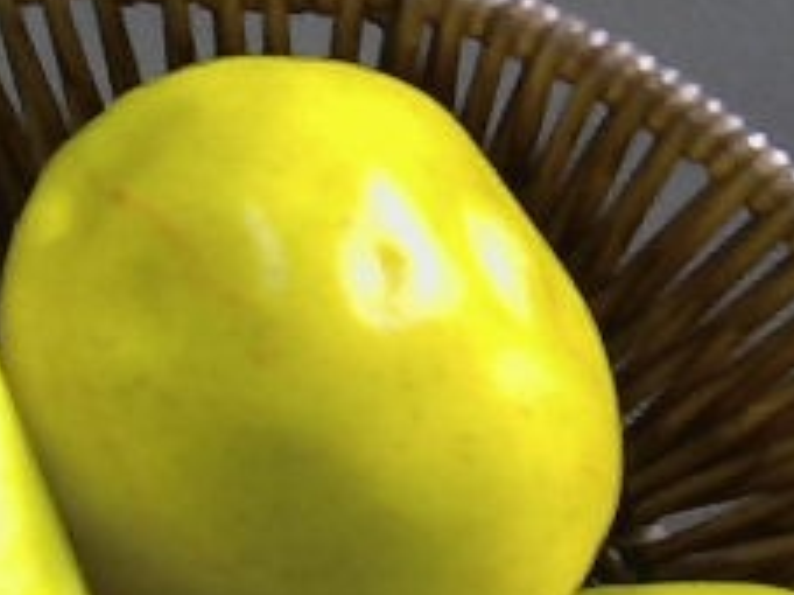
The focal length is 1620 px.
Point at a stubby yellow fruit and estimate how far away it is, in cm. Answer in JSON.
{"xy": [309, 365], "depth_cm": 15.9}
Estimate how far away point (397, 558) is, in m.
0.166
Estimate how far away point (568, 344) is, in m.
0.174
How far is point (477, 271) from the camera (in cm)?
16.6
